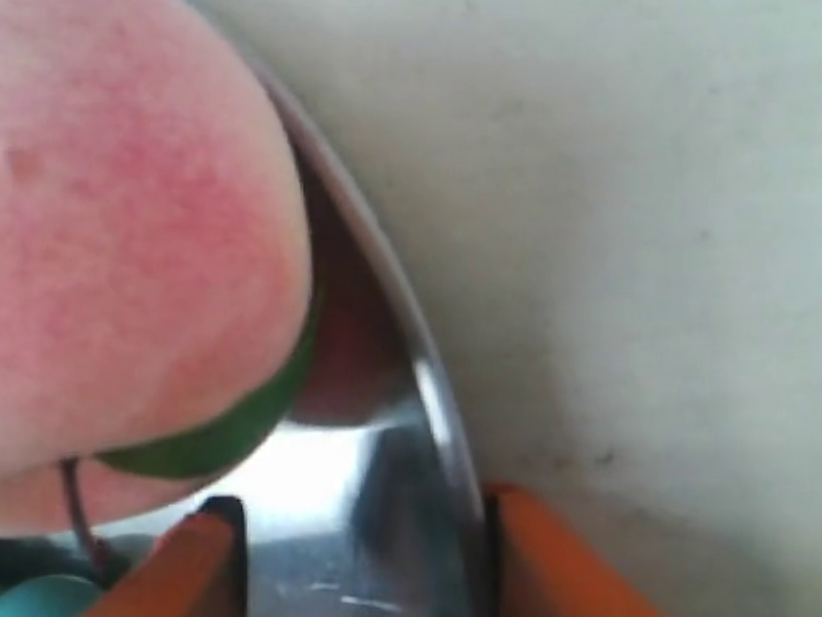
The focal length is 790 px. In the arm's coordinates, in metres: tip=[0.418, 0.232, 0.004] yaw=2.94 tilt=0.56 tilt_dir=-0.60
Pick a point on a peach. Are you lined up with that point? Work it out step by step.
Peach: at (53, 232)
Spot straight below the gripper: (382, 541)
Offset right in the image ≈ -0.010 m
Offset up in the image ≈ 0.047 m
Image right, in the arm's axes = (cos(yaw), sin(yaw)) = (cos(2.94), sin(2.94)) = (-0.980, 0.200)
Image up, in the arm's axes = (-sin(yaw), cos(yaw)) = (-0.200, -0.980)
Move = offset right * image right + offset up * image up = -0.010 * (-0.980, 0.200) + 0.047 * (-0.200, -0.980) = (0.000, -0.048) m
New position = tip + move = (0.418, 0.232) + (0.000, -0.048) = (0.418, 0.184) m
Distance to move = sqrt(0.000^2 + (-0.048)^2) = 0.048 m
Lined up (within 0.02 m)? 0.048 >= 0.02, so no
